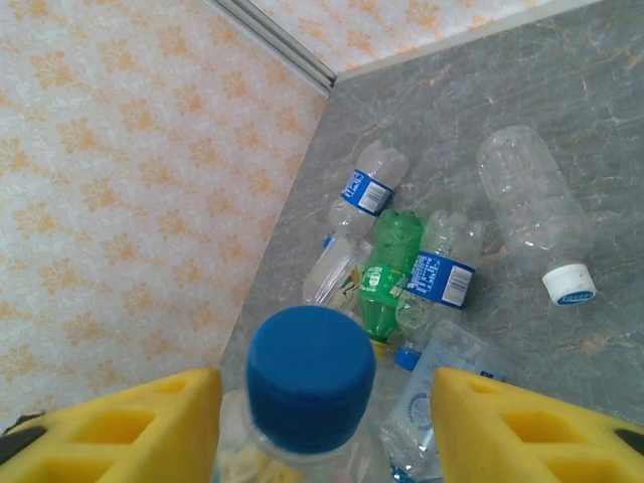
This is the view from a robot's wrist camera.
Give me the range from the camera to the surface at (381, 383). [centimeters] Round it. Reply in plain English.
The camera is separated from the surface at (381, 383) by 43 centimeters.
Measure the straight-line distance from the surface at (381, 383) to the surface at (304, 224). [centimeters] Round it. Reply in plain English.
As the crow flies, the surface at (381, 383) to the surface at (304, 224) is 31 centimeters.
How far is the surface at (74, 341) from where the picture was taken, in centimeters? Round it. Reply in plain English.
Looking through the camera, the surface at (74, 341) is about 63 centimeters away.
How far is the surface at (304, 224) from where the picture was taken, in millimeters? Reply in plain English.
From where the picture was taken, the surface at (304, 224) is about 664 millimeters away.
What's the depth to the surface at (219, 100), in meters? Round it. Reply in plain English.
In camera coordinates, the surface at (219, 100) has a depth of 0.72 meters.
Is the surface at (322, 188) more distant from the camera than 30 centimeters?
Yes
